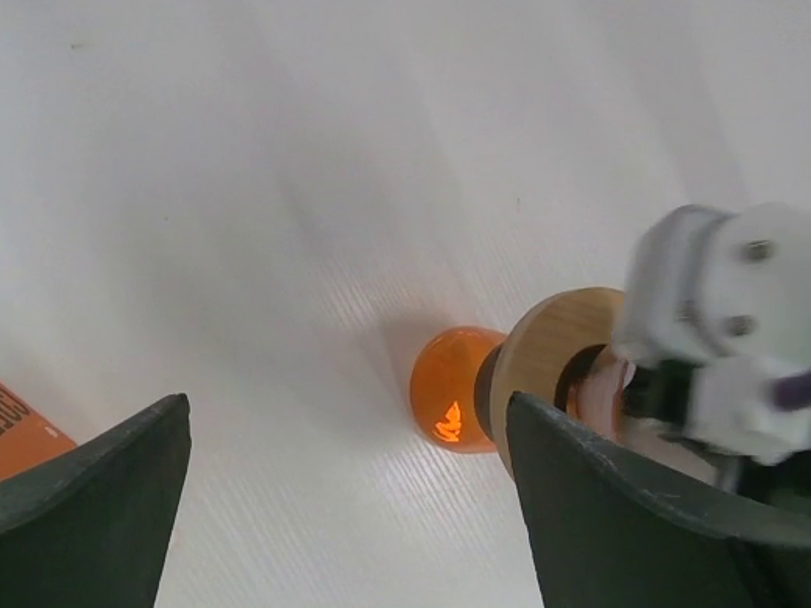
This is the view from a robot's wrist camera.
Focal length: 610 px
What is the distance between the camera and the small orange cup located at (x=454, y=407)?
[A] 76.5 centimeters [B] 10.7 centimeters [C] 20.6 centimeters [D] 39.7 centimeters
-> [D] 39.7 centimeters
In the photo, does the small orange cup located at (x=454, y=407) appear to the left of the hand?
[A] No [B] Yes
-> [A] No
